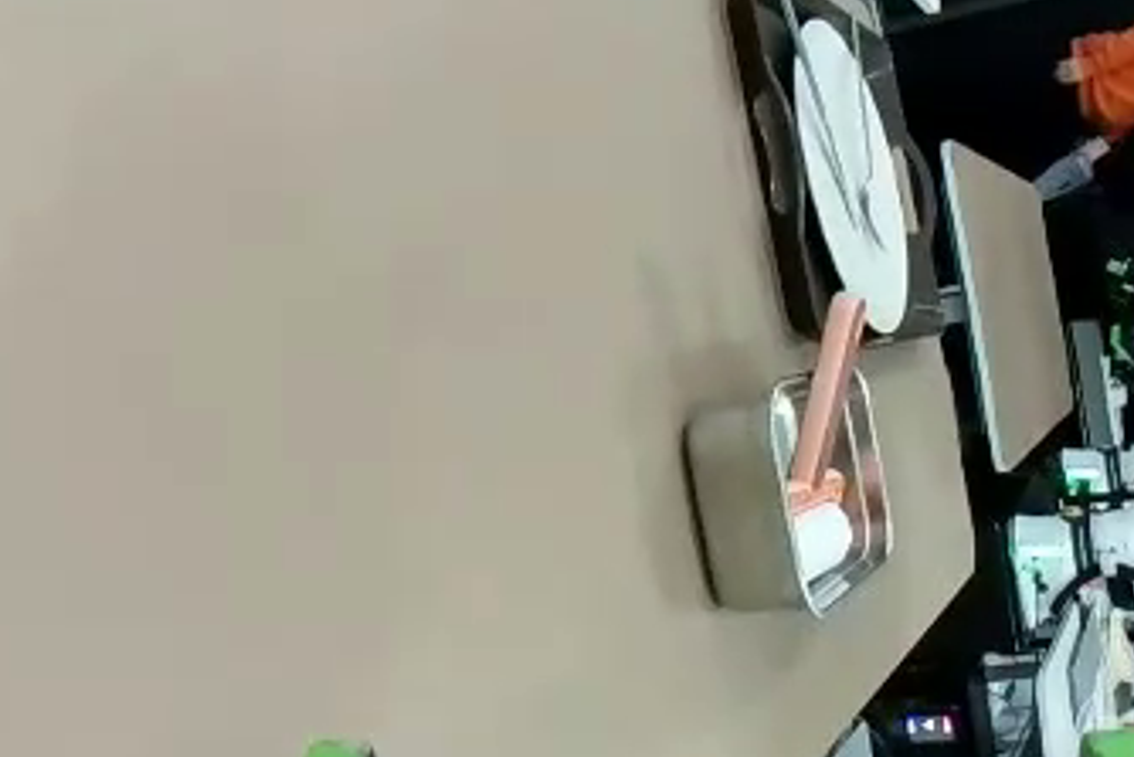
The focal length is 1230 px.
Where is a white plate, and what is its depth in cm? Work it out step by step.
Position in the image: (857, 256)
Opposite edges: (826, 20), (878, 331)
Span in the image = √((878 − 826)² + (331 − 20)²) = 315 px
Actual span ≈ 25.6 cm
Depth = focal length × actual span / span in the image = 1230 × 25.6 / 315 = 100.0 cm
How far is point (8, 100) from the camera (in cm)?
28.5
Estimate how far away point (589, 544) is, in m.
0.54
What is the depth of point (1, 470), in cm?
27.2
